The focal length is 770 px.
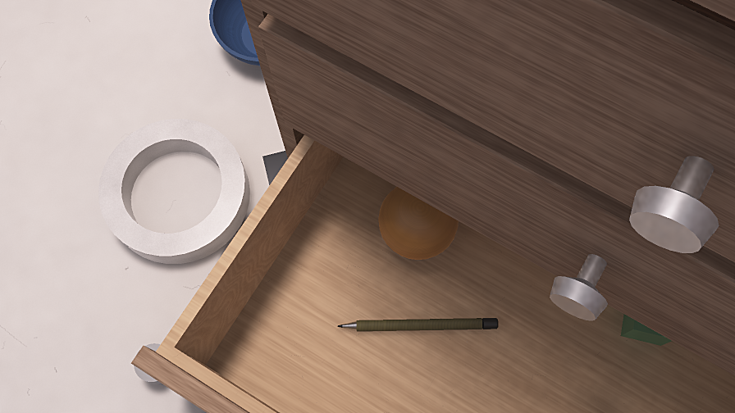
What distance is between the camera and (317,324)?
21.85 inches

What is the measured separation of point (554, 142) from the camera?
303 millimetres

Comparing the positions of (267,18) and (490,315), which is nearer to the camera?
(267,18)

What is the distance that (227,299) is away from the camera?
512mm

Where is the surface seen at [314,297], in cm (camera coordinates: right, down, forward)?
(-3.8, 6.7, 56.1)

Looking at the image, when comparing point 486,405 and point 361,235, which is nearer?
point 486,405

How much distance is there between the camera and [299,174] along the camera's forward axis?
51.4cm

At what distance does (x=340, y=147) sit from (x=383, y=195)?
0.143 m

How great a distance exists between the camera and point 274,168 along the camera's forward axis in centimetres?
61.1

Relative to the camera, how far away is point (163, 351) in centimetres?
46.2

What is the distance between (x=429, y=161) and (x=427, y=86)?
0.077 meters

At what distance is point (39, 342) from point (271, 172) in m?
0.214

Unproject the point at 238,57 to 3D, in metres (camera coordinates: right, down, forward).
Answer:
(-0.102, -0.117, 0.606)

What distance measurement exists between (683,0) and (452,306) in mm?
282

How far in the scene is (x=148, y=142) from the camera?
0.594m

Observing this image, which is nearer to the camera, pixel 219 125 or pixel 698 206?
pixel 698 206

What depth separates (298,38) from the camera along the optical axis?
1.182 ft

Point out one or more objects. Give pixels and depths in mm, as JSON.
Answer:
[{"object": "ball", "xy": [414, 226], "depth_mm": 521}, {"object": "pen", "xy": [422, 324], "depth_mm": 546}]
